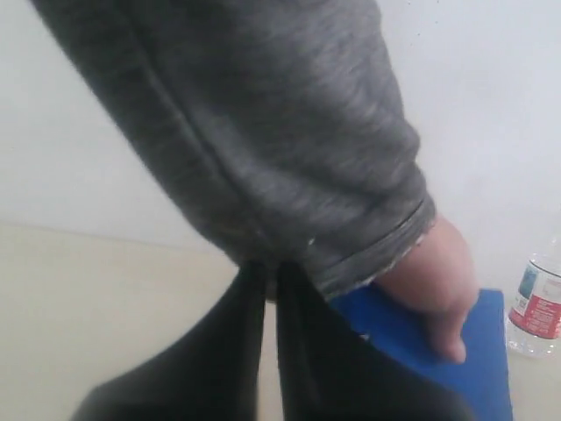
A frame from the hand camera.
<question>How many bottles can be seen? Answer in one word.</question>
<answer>One</answer>
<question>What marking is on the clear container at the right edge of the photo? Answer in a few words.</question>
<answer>a red and white label</answer>
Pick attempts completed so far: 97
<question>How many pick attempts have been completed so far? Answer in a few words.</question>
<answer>97 pick attempts</answer>
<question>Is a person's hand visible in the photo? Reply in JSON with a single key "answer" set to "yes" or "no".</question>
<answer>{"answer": "yes"}</answer>
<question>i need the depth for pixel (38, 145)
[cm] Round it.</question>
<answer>67 centimeters</answer>
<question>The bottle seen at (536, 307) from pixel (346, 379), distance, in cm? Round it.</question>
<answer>63 centimeters</answer>
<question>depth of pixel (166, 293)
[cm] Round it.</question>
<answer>59 centimeters</answer>
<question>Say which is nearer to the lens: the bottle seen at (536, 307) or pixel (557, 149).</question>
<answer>the bottle seen at (536, 307)</answer>
